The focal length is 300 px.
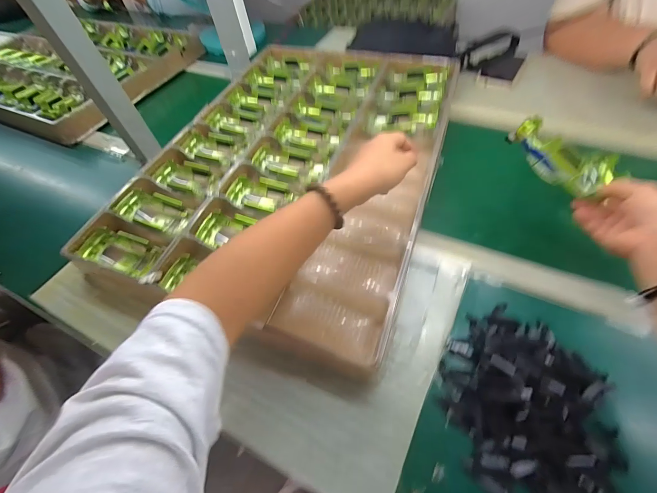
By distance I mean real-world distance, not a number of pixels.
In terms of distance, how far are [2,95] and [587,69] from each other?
133.3 cm

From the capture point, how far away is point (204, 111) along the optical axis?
1.920 ft

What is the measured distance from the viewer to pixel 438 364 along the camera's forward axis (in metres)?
0.340

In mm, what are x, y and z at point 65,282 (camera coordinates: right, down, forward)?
(-385, 52, 434)

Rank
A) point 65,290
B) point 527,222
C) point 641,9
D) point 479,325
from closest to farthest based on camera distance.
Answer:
point 479,325, point 65,290, point 527,222, point 641,9

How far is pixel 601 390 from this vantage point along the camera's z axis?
1.010ft

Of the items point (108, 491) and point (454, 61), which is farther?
point (454, 61)

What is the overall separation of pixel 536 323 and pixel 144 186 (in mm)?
594

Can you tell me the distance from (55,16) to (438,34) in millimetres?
693

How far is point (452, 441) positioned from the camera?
0.298 metres

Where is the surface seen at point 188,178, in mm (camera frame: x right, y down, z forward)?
(-249, -121, 527)

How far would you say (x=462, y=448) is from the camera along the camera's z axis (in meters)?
0.293

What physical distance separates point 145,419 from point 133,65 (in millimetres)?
900

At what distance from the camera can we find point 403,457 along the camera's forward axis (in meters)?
0.295

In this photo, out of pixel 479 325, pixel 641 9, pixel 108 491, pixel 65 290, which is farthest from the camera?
pixel 641 9

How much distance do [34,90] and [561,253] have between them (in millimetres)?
1180

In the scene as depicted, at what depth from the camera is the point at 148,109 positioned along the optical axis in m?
0.764

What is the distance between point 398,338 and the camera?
0.359m

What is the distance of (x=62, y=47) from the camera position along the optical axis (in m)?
0.417

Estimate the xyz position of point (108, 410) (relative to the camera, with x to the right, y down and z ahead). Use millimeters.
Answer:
(-123, 92, 166)

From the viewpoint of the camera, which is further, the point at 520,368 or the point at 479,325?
the point at 479,325

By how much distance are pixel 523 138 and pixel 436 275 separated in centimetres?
20.2
